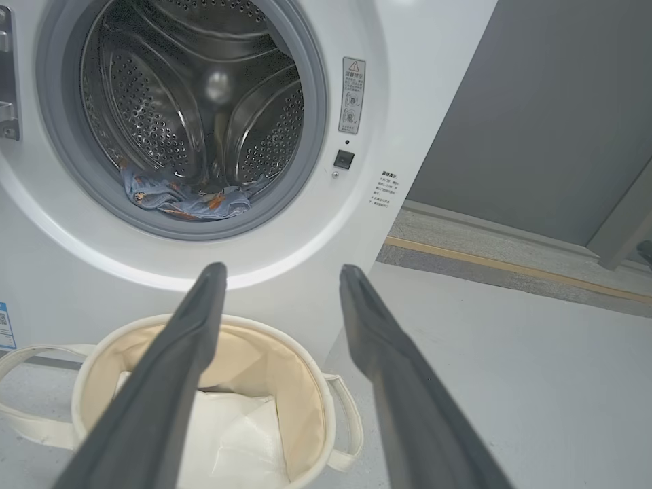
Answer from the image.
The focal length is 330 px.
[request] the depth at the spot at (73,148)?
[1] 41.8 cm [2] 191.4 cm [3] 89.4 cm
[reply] 1
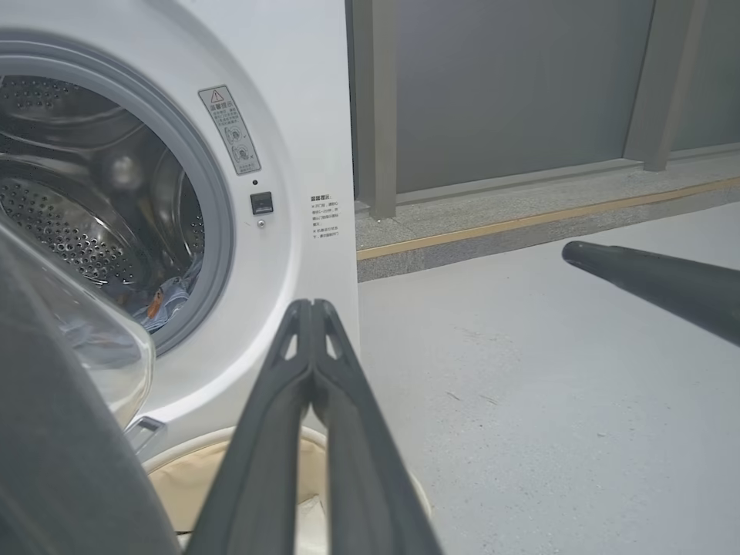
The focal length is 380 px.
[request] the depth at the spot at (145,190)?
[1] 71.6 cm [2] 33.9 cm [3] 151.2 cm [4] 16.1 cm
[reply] 1
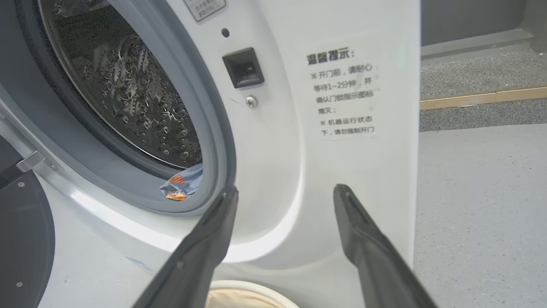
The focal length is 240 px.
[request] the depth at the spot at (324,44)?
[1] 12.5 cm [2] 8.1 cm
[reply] 1
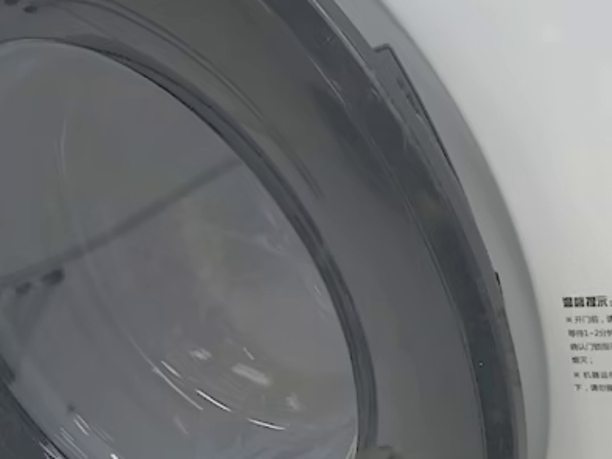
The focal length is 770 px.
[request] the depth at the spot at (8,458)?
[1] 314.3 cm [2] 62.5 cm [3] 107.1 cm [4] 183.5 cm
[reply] 2
